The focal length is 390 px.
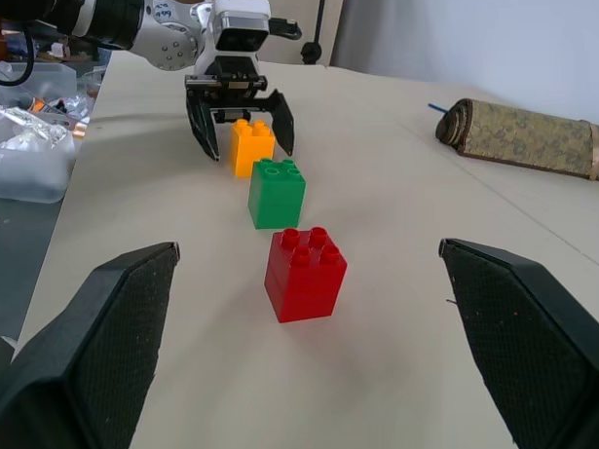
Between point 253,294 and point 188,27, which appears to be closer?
point 253,294

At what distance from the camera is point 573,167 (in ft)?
1.557

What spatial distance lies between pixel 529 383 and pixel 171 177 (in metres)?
0.287

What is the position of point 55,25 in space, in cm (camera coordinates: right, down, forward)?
(-20.4, -16.6, 31.2)

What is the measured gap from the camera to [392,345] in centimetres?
20.0

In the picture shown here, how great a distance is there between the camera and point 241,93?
0.362 meters

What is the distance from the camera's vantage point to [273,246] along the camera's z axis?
0.679 feet

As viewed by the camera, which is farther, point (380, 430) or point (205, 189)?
point (205, 189)

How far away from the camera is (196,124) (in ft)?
1.080

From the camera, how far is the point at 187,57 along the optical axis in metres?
0.388

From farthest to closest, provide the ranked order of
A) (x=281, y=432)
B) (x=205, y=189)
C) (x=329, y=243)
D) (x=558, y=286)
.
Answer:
(x=205, y=189)
(x=329, y=243)
(x=281, y=432)
(x=558, y=286)

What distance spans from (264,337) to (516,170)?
1.346 feet

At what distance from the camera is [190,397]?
158 millimetres

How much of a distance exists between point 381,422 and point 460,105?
0.444 meters

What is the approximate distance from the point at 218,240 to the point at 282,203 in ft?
0.165

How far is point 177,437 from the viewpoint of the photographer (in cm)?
14.4

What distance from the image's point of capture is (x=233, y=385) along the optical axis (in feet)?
0.546

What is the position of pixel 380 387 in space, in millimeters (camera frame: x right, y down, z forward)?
(37, 75, 178)

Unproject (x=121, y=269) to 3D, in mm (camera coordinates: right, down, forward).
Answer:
(-36, 9, 76)

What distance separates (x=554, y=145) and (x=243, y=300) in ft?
1.480

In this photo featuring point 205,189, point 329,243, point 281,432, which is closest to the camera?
point 281,432

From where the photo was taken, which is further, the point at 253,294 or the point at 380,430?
the point at 253,294

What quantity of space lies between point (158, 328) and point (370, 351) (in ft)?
0.436
